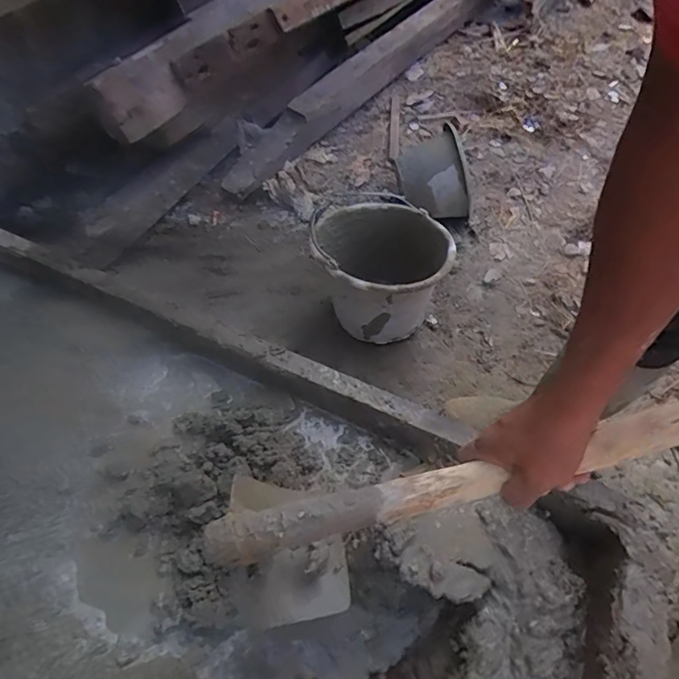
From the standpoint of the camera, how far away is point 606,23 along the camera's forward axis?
212.3 centimetres

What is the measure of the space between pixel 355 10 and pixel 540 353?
4.148ft

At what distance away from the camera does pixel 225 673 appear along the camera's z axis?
2.414 ft

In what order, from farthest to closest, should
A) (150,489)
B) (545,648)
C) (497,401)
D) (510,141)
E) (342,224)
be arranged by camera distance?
(510,141), (342,224), (497,401), (150,489), (545,648)

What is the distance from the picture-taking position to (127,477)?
87.1 centimetres

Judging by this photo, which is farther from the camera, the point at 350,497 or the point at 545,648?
the point at 545,648

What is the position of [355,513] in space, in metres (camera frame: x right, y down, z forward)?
(0.017, 0.176, 0.501)

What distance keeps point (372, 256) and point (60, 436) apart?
73.1 centimetres

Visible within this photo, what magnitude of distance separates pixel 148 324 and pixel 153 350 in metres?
0.053

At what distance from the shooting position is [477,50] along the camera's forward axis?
1.924m

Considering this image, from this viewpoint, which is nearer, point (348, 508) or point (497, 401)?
point (348, 508)

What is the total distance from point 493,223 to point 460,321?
0.364m

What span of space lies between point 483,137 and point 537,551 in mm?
1291

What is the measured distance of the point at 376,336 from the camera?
1.071 meters

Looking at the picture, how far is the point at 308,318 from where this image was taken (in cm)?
114.4

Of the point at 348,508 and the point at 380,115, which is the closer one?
the point at 348,508

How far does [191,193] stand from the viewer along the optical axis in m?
1.371

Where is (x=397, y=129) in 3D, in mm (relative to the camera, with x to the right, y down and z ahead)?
(185, -676, 1596)

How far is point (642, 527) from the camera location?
2.483ft

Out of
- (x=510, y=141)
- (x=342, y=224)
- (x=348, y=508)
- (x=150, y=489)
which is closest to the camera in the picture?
(x=348, y=508)

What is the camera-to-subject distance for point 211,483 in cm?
80.9

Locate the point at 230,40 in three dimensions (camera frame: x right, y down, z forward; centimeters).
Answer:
(-27.7, -76.1, 126.4)

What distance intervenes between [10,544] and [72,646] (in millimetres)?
192
